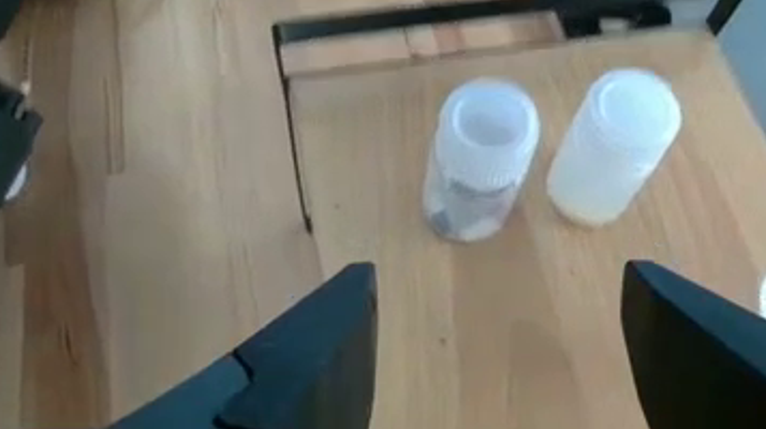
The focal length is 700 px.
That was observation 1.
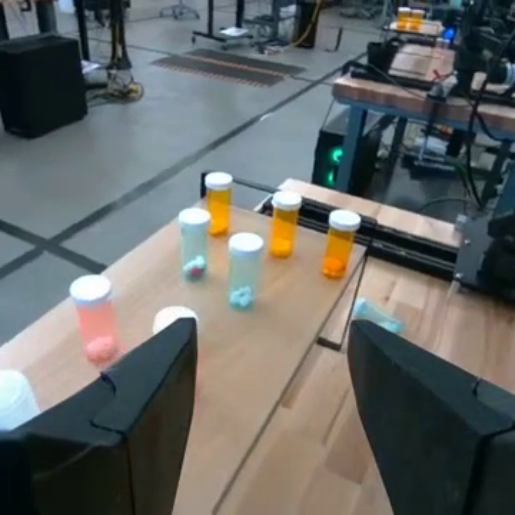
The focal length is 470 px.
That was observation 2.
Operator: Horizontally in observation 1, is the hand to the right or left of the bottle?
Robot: Left.
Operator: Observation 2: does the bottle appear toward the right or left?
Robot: Right.
